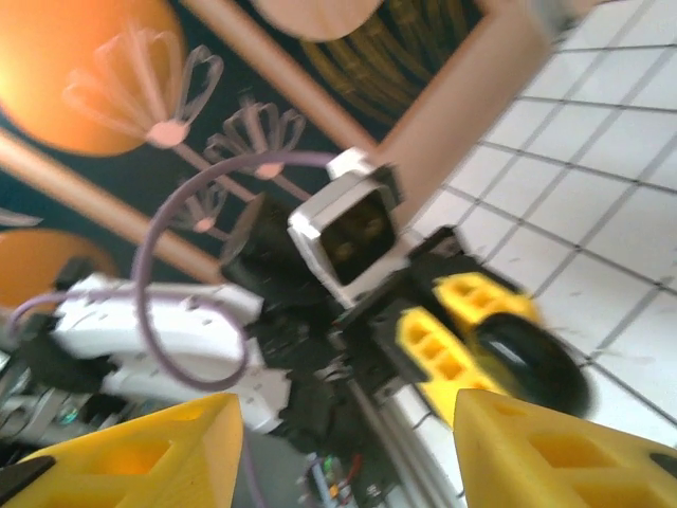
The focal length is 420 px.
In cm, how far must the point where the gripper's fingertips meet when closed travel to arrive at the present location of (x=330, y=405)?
46.5

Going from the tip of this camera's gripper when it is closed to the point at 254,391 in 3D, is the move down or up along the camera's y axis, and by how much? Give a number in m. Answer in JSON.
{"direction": "down", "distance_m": 0.111}

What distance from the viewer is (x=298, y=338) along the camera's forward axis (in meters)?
0.315

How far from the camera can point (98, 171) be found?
2.101 feet

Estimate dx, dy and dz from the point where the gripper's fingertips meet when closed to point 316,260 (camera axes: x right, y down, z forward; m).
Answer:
(-0.012, -0.033, 0.104)

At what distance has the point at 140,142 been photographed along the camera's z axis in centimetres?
64.5

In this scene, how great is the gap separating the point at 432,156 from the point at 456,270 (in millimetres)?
650

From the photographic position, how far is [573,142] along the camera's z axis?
1.926 ft

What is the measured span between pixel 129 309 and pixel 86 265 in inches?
3.66

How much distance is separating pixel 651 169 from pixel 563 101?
0.714ft

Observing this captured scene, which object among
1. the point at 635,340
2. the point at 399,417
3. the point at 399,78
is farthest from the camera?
the point at 399,78

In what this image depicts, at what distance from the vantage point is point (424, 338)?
0.193 m

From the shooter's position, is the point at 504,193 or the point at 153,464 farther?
the point at 504,193

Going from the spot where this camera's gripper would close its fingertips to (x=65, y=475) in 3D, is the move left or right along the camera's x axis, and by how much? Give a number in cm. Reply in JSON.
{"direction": "left", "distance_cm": 4.1}

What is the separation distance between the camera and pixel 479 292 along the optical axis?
192 millimetres

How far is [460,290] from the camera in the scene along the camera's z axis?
20.1 cm

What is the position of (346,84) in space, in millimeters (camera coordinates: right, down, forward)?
(14, -300, 718)

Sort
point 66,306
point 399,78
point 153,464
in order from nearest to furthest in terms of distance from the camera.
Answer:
point 153,464
point 66,306
point 399,78

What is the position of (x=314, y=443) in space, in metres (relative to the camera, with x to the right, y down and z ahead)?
(-0.029, 0.228, 0.512)

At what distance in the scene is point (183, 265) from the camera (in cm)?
73.9

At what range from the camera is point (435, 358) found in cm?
18.4

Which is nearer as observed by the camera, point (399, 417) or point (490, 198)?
point (399, 417)

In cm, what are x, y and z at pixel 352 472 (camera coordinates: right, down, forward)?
(1.9, 27.6, 53.7)

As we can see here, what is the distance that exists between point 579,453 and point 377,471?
1.667 ft

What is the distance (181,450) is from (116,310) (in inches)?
12.80

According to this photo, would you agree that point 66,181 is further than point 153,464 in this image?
Yes

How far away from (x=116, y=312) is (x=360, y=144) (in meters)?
0.536
